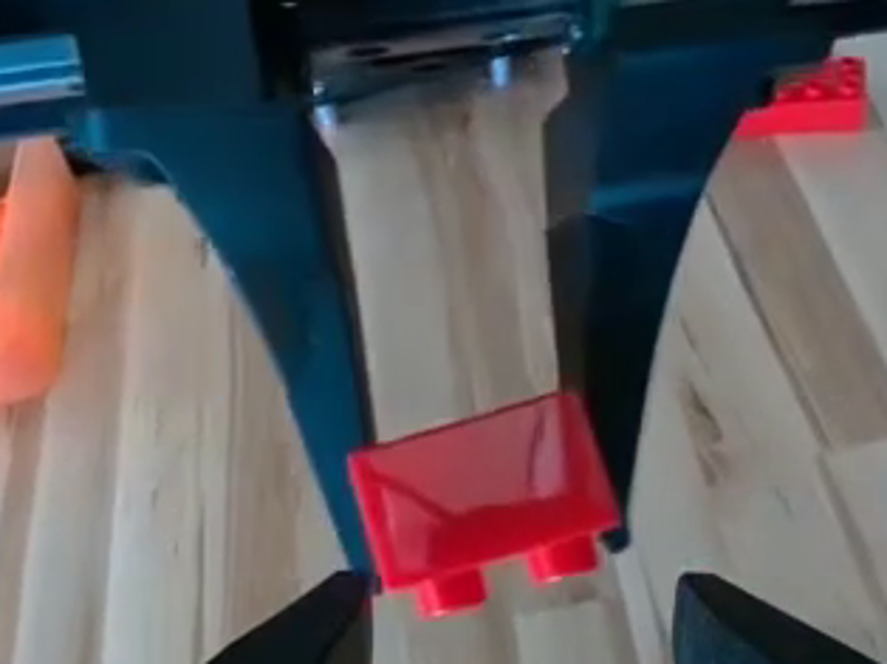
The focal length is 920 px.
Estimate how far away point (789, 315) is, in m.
0.410
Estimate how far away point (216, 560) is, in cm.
40.7
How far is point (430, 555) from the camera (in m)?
0.116
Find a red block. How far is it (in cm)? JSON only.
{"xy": [484, 493], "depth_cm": 11.6}
